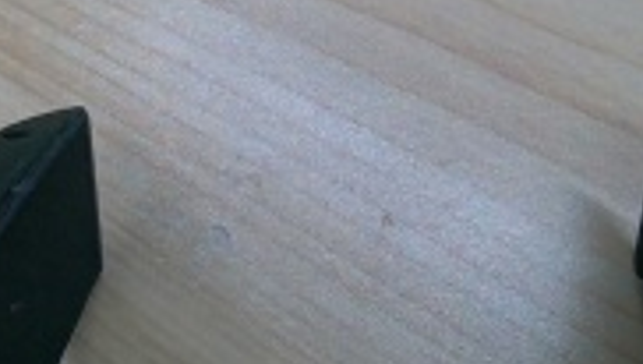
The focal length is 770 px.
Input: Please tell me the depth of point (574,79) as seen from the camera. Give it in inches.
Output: 4.5
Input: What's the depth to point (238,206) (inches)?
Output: 4.2
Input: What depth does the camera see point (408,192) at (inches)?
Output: 4.2
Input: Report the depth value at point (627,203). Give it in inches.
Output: 4.2
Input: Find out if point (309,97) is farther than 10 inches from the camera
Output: no
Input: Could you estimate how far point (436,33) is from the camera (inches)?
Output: 4.7
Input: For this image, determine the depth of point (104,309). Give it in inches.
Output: 4.0
